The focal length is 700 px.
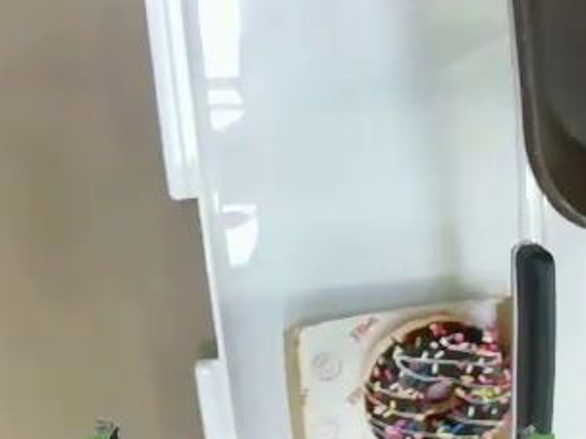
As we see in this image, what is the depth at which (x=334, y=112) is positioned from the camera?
39.5 centimetres

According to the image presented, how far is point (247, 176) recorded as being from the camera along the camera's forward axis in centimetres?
39.9

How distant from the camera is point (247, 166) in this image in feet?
1.305

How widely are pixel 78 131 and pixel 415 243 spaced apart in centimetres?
21.0

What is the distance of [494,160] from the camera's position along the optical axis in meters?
0.408

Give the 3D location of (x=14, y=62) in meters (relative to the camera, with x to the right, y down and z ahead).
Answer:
(-0.164, -0.095, 0.386)

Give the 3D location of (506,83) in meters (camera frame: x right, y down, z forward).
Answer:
(0.127, -0.082, 0.400)

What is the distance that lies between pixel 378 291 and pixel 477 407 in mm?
92

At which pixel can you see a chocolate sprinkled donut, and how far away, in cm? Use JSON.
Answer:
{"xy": [438, 386], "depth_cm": 39.5}

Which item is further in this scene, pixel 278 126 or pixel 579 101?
pixel 278 126

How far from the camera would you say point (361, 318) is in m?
0.417

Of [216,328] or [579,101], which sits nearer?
[579,101]

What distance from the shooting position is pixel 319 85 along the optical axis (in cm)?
39.2

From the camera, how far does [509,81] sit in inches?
15.74

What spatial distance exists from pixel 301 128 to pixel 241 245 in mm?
76

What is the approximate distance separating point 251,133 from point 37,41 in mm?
139

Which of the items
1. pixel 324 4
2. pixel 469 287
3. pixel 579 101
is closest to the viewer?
pixel 579 101

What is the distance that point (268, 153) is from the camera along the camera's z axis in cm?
39.7
